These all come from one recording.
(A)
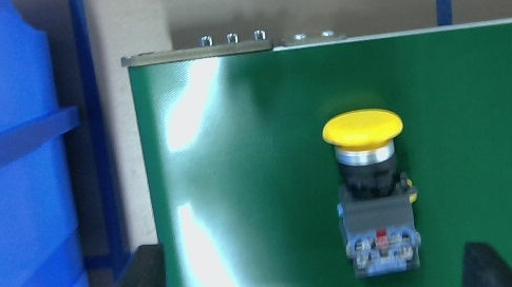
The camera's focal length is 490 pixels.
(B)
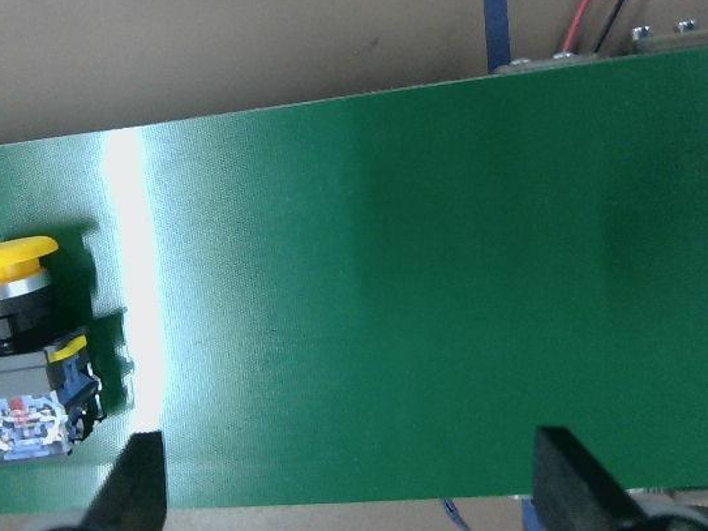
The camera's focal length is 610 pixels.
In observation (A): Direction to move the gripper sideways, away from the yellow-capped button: left.
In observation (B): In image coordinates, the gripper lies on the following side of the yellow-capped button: right.
